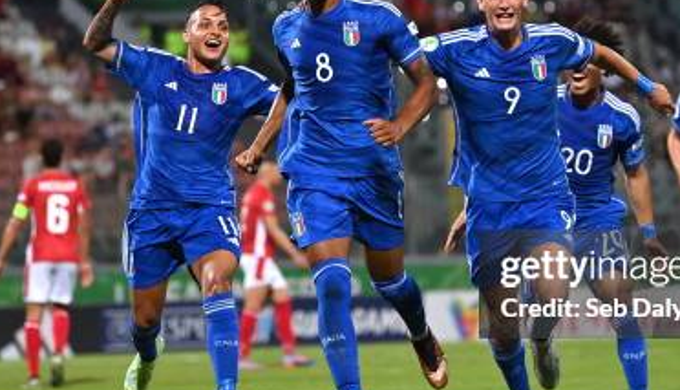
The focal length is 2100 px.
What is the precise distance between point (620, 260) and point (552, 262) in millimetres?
1681

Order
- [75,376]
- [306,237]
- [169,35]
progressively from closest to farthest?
[306,237] < [75,376] < [169,35]

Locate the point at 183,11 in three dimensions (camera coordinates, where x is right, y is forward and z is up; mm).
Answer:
(-2819, 37844, 3298)

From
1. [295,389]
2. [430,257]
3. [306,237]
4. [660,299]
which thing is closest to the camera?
[306,237]

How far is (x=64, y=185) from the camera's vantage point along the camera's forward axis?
22104 millimetres

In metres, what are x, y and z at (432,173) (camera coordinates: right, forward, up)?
(1.37, 31.09, 0.33)

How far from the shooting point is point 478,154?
40.6 feet

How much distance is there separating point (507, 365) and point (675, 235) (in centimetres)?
1347

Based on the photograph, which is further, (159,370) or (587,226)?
(159,370)

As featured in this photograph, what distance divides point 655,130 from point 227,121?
18850mm

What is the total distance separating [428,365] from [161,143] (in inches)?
90.9

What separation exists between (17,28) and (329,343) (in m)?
24.9

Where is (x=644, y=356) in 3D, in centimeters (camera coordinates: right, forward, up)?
(193, 1327, -102)

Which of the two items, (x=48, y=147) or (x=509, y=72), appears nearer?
(x=509, y=72)

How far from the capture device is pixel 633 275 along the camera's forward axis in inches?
545

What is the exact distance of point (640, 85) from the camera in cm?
1288

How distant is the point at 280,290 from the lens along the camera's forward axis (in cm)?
2454

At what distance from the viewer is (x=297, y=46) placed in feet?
39.9

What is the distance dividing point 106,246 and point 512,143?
1707 cm

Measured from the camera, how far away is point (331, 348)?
11854 mm

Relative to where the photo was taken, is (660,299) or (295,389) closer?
(660,299)

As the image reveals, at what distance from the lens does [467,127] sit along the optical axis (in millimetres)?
12376

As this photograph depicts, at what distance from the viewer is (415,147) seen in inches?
1284
